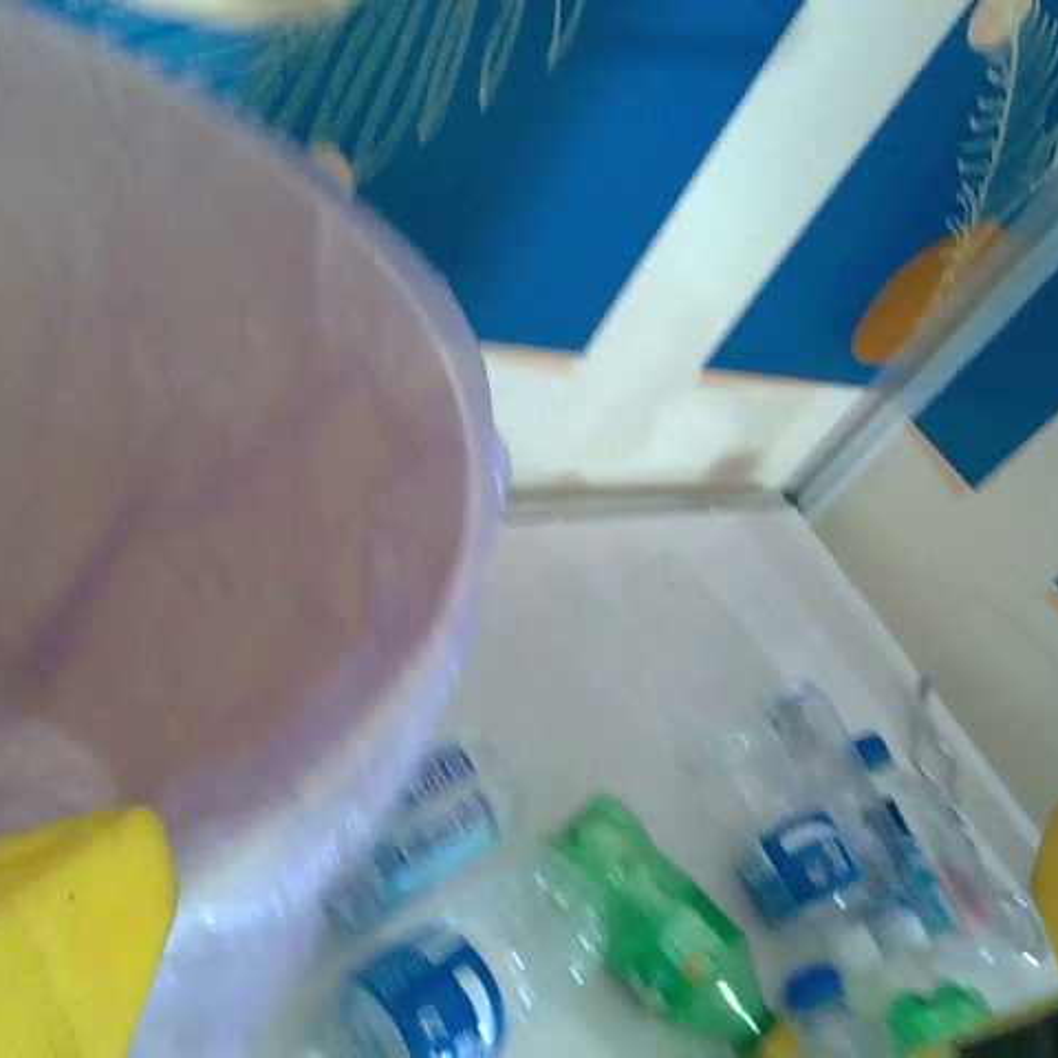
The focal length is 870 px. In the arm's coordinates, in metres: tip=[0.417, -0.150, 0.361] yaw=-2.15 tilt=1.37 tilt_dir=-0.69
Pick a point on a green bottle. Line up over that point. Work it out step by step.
Green bottle: at (677, 948)
Going straight down, the gripper lands: below the picture
Offset right in the picture ~ 0.192 m
Offset up in the picture ~ 0.150 m
Picture right, in the arm's axes = (cos(yaw), sin(yaw)) = (cos(-2.15), sin(-2.15)) = (-0.547, -0.837)
Picture up, in the arm's axes = (-sin(yaw), cos(yaw)) = (0.837, -0.547)
Move = offset right * picture right + offset up * picture up = 0.192 * (-0.547, -0.837) + 0.150 * (0.837, -0.547) = (0.021, -0.243) m
Target = tip + move = (0.417, -0.150) + (0.021, -0.243) = (0.438, -0.393) m
Distance to move = sqrt(0.021**2 + (-0.243)**2) = 0.244 m
Lined up before the move (within 0.02 m)? 0.244 >= 0.02, so no
